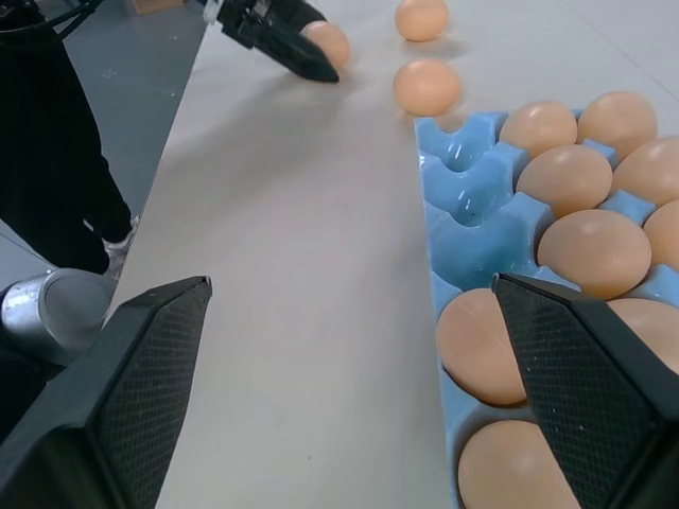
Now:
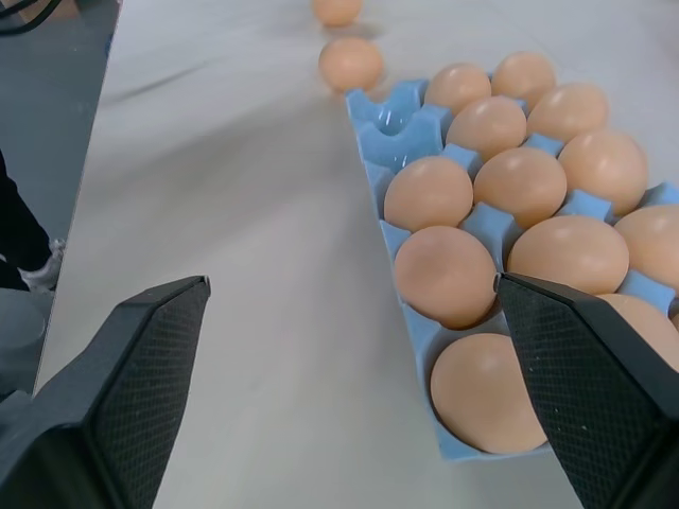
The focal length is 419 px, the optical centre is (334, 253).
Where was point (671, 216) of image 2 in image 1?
out of view
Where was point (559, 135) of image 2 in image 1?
[651, 196]
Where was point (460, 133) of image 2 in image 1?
[534, 181]
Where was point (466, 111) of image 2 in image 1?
[544, 157]
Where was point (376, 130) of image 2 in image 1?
[441, 166]
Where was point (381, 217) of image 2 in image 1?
[432, 267]
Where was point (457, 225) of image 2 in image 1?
hidden
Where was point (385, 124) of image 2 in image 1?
[454, 158]
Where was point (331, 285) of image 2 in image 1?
[372, 327]
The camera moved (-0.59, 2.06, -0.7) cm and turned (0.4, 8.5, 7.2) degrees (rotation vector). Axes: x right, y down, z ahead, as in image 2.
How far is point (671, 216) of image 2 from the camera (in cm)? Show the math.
Match in image 1: out of view, so can't triangulate
Estimated depth ≈ 16.7 cm
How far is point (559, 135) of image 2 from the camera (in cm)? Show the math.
Match in image 1: (651, 196)
Lens distortion: small
Without the rotation = (651, 196) rotated by (-0.4, -8.5, -7.2) degrees = (554, 172)
Shift in y = 172 - 135 = 37 px
Pixels from centre = 172 - 253 = -81 px
Depth = (focal length · move down - pixels from centre · move ahead) / shift = (419 · 2.06 - (-81) · (-0.7)) / 37 = (863.14 - 56.7) / 37 = 806.44 / 37 = 21.8 cm
